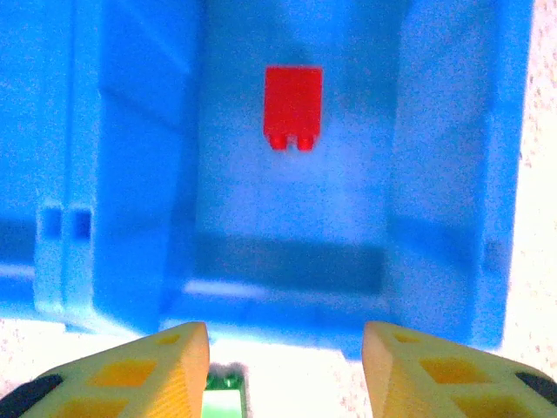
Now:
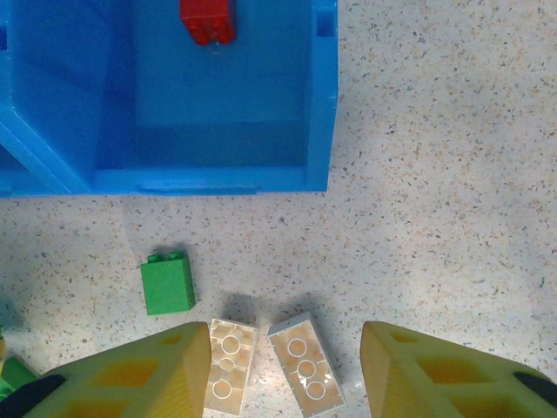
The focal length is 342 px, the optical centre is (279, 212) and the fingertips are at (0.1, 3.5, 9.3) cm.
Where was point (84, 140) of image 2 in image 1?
[151, 285]
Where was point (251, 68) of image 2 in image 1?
[333, 180]
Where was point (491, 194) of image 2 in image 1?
out of view
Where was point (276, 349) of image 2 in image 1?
out of view
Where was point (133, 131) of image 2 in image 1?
[192, 241]
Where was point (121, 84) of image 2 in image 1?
[186, 198]
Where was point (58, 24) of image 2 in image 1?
[136, 171]
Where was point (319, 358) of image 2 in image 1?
out of view
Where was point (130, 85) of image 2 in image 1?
[193, 192]
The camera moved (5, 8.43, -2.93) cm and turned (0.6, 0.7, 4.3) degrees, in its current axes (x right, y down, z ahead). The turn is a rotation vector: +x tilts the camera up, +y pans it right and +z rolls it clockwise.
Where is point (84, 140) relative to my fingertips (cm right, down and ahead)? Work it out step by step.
Match in image 1: (151, 285)
Lens distortion: small
With the camera's turn undone = (151, 285) rotated by (-0.6, -0.7, -4.3) degrees = (152, 299)
Parallax in y = 299 - 140 = 159 px
Pixels from centre = 299 - 212 = 87 px
Depth = (focal length · move down - pixels from centre · move ahead) / parallax = (342 · 8.43 - 87 · (-2.93)) / 159 = (2883.06 - (-254.91)) / 159 = 3137.97 / 159 = 19.7 cm
Right of the camera ≈ -11.4 cm
Down from the camera ≈ -4.2 cm
Offset = (right, down, depth) - fingertips = (-11.4, -4.2, 19.7) - (0.1, 3.5, 9.3) = (-11.5, -7.7, 10.4) cm
Is that point where the fingertips would close? no
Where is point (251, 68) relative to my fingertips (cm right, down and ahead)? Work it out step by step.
Match in image 1: (333, 180)
Lens distortion: small
With the camera's turn undone = (333, 180) rotated by (-0.6, -0.7, -4.3) degrees = (326, 180)
Parallax in y = 180 - 68 = 112 px
Pixels from centre = 180 - 212 = -32 px
Depth = (focal length · move down - pixels from centre · move ahead) / parallax = (342 · 8.43 - (-32) · (-2.93)) / 112 = (2883.06 - 93.76) / 112 = 2789.3 / 112 = 24.9 cm
Right of the camera = (x - centre x) · depth / focal length = (251 - 279) · 24.9 / 342 = -2.0 cm
Down from the camera = (y - centre y) · depth / focal length = (68 - 212) · 24.9 / 342 = -10.5 cm
Offset = (right, down, depth) - fingertips = (-2.0, -10.5, 24.9) - (0.1, 3.5, 9.3) = (-2.1, -14.0, 15.6) cm
Is that point where the fingertips would close? no
